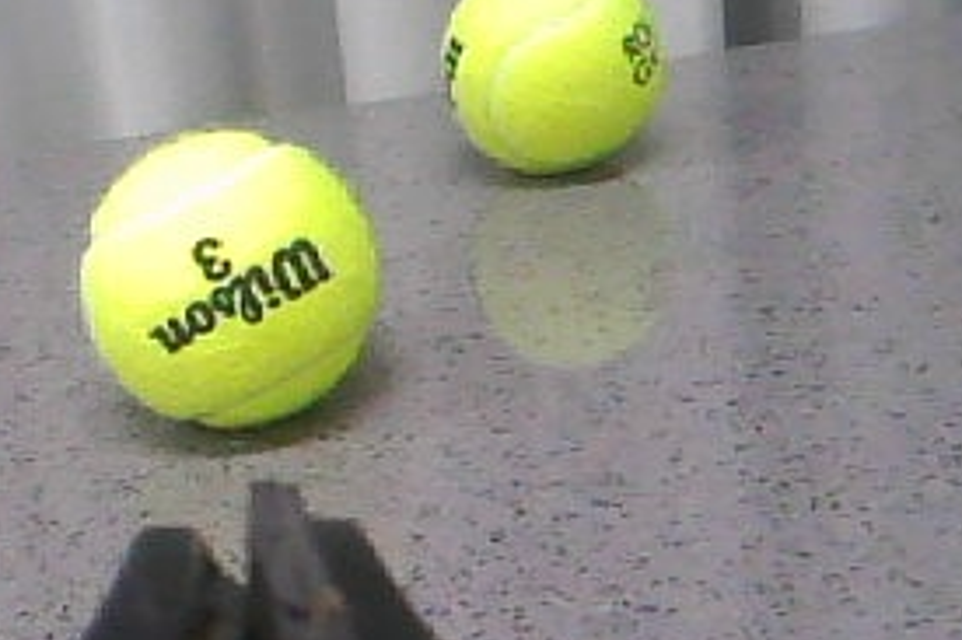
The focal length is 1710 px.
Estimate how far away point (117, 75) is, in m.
0.665
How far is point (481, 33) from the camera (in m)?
0.523
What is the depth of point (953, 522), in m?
0.314
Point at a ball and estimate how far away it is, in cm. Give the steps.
Position in the image: (229, 271)
Opposite edges: (229, 131), (229, 428)
Size in pixels = 428 − 131 = 297 px
Actual size ≈ 6.7 cm
Depth = focal length × actual size / size in pixels = 1710 × 6.7 / 297 = 38.6 cm
